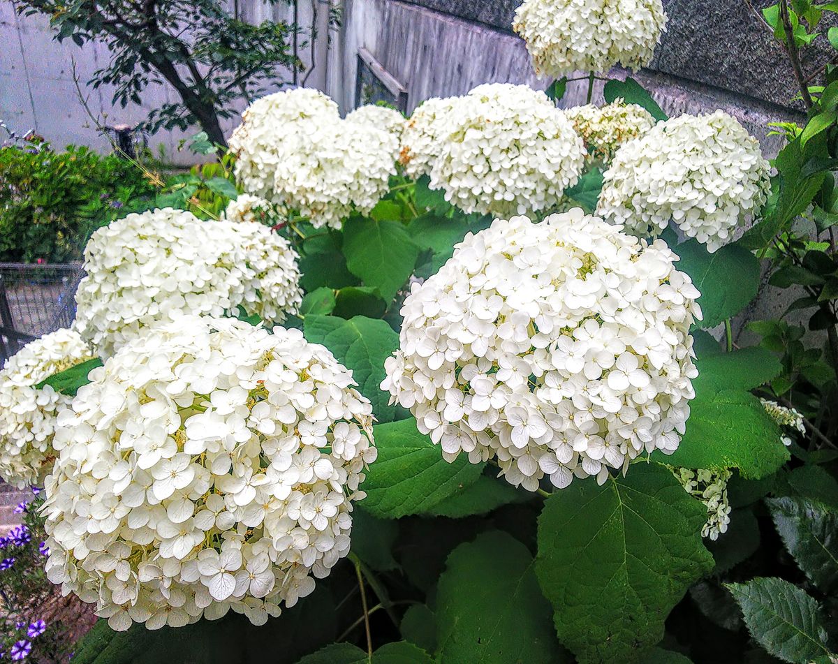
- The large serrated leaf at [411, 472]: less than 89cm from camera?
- Yes
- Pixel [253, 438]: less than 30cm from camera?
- No
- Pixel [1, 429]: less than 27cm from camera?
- No
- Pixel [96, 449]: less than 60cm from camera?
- Yes
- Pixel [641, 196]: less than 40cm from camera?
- No
